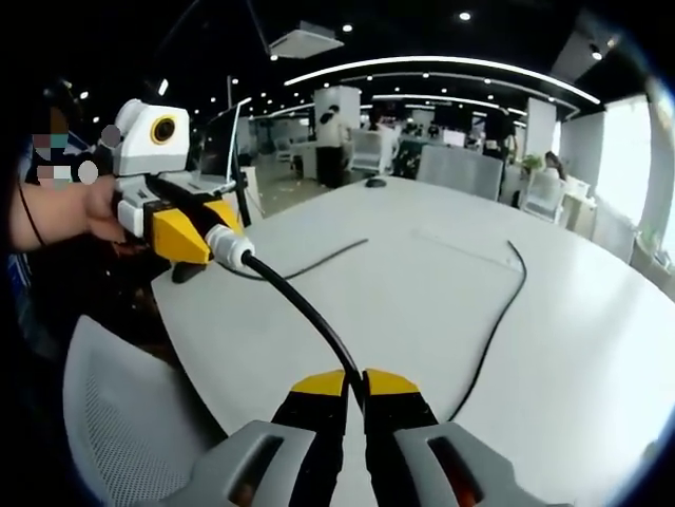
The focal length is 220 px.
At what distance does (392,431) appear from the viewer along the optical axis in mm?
55

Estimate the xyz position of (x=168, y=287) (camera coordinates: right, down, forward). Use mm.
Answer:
(-416, 59, 392)

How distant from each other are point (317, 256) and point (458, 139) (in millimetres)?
3657

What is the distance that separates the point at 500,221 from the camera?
2.221 feet

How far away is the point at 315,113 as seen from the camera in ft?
15.275

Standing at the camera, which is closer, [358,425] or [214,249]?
[214,249]

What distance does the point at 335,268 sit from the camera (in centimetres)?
44.8

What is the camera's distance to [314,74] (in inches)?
136.30

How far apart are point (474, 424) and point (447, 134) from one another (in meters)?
3.921

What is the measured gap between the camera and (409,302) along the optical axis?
0.362 metres

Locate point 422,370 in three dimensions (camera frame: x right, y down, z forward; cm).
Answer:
(9.7, 14.0, 25.4)

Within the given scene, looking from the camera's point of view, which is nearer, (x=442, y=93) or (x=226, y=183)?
(x=226, y=183)

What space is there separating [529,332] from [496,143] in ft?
11.421

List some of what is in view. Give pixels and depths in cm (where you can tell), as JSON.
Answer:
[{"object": "cable", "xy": [307, 311]}, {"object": "gland", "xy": [227, 246], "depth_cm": 11.9}]

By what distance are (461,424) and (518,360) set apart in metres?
0.142

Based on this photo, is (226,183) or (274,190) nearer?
(226,183)

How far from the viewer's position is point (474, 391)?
0.709 ft

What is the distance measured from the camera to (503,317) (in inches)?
12.35
